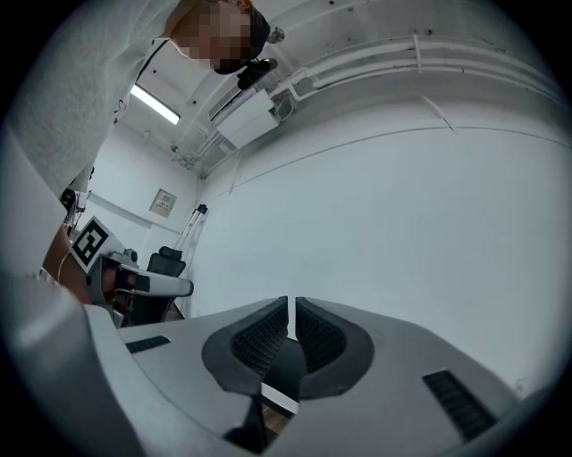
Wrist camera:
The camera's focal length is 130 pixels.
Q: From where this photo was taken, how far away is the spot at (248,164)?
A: Around 183.2 cm
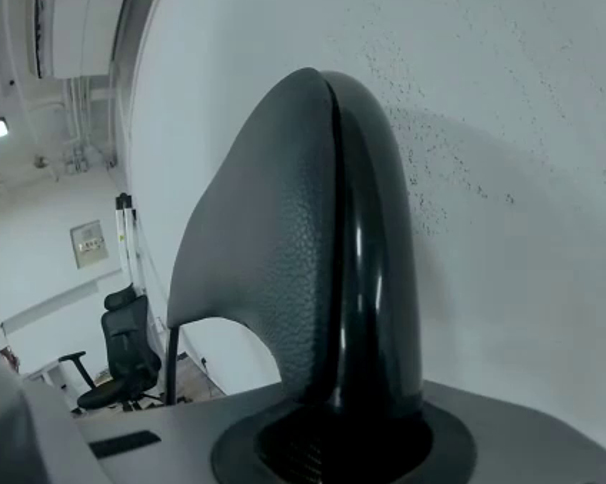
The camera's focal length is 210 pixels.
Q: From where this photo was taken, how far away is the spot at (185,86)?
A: Around 41.1 cm
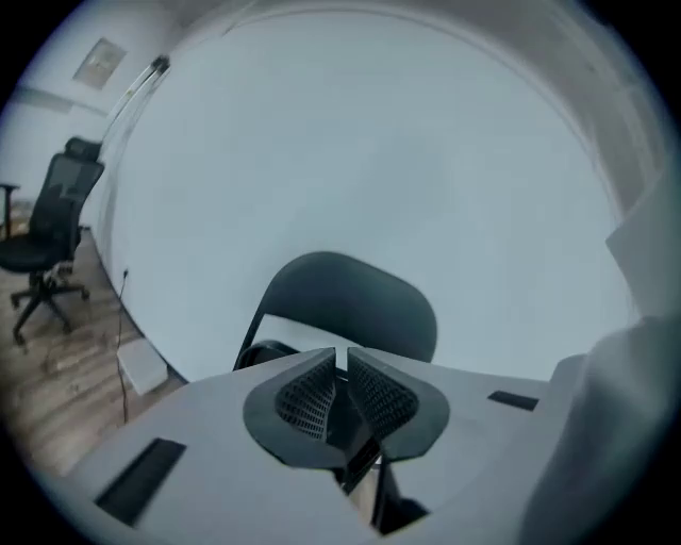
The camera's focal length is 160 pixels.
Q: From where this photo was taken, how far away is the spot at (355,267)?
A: Around 34.7 cm
